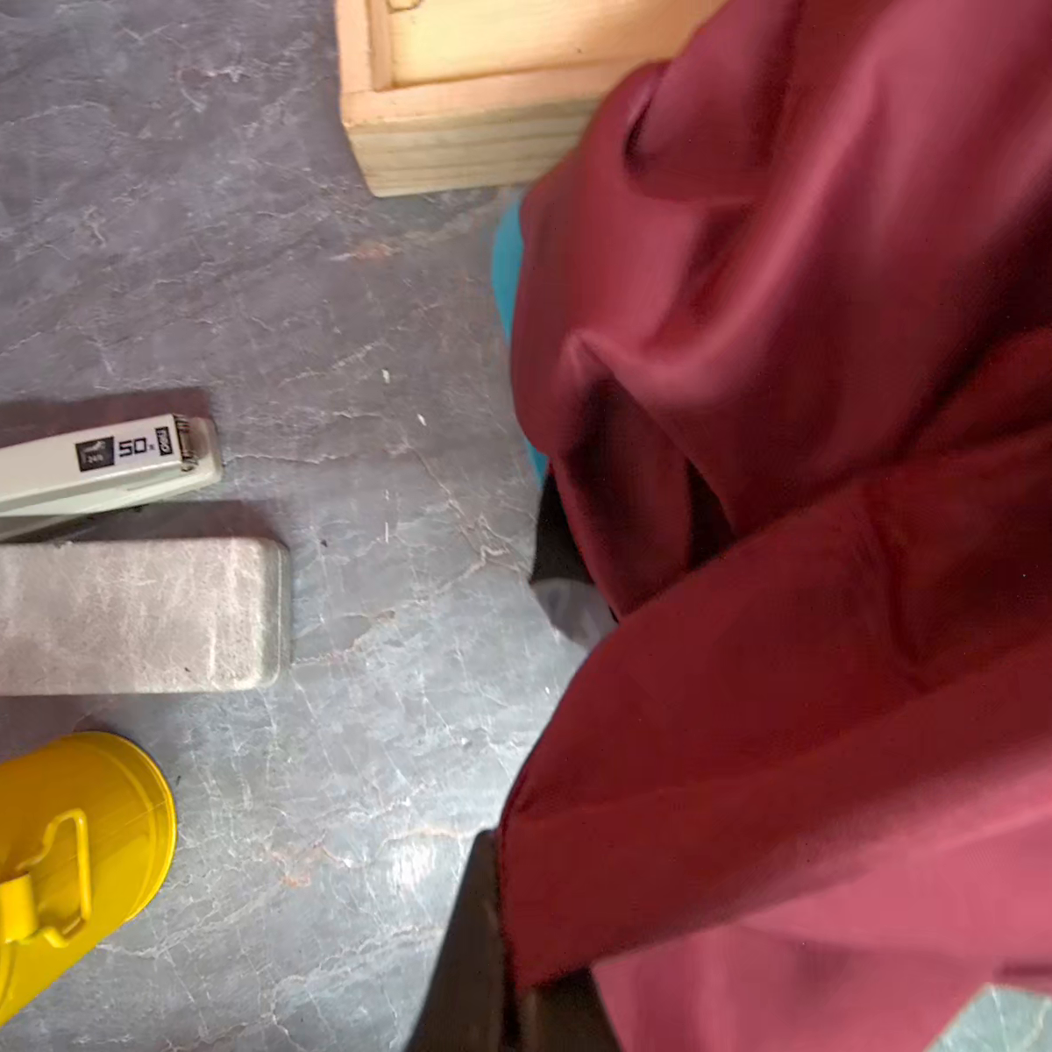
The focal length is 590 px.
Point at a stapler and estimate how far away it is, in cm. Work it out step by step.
Position in the image: (31, 484)
Edge pixels: (19, 444), (32, 518)
Span in pixels = √((32 - 19)² + (518 - 444)²) = 75 px
True span ≈ 3.3 cm
Distance = focal length × true span / span in pixels = 590 × 3.3 / 75 = 26.0 cm
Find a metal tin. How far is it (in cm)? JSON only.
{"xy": [101, 615], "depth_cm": 27.2}
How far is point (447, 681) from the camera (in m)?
0.30
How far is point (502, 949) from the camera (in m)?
0.07
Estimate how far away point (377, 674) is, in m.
0.30
